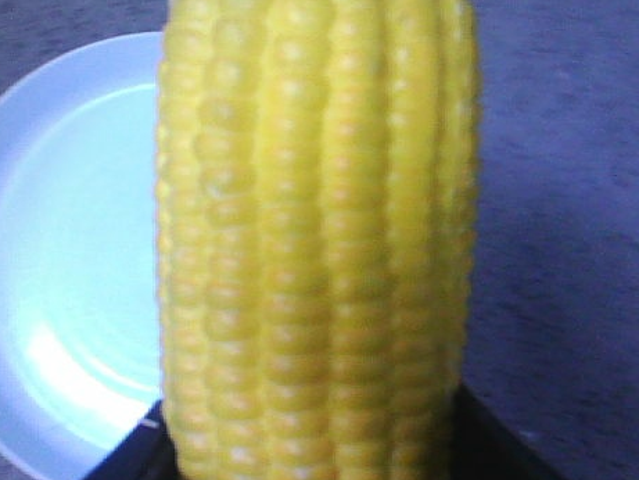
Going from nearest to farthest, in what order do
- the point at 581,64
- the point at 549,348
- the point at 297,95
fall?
1. the point at 297,95
2. the point at 549,348
3. the point at 581,64

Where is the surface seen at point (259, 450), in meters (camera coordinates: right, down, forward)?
(-0.007, 0.026, 0.083)

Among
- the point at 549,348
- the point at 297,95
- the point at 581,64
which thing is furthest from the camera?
the point at 581,64

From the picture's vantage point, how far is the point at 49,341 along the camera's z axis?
10.55 inches

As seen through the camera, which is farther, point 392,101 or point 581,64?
point 581,64

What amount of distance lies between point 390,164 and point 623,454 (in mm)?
215

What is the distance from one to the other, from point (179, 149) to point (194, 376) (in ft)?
0.094

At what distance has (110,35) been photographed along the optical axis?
0.300 meters

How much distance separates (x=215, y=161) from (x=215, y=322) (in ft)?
0.064

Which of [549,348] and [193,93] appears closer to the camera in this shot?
[193,93]

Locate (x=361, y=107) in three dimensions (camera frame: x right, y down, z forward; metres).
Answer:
(0.005, -0.015, 0.080)

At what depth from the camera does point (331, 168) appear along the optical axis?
8.0 cm

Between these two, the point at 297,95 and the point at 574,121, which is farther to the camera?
the point at 574,121

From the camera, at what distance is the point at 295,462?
82mm

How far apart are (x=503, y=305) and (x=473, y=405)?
0.576ft

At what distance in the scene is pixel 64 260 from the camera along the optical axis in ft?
0.903

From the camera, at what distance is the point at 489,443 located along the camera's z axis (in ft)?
0.294

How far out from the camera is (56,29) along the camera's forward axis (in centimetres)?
30.2

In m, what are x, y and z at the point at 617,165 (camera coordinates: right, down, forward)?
(0.117, -0.029, 0.275)

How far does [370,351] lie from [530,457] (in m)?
0.025

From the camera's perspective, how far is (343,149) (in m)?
0.080

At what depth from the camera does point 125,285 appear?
0.271m
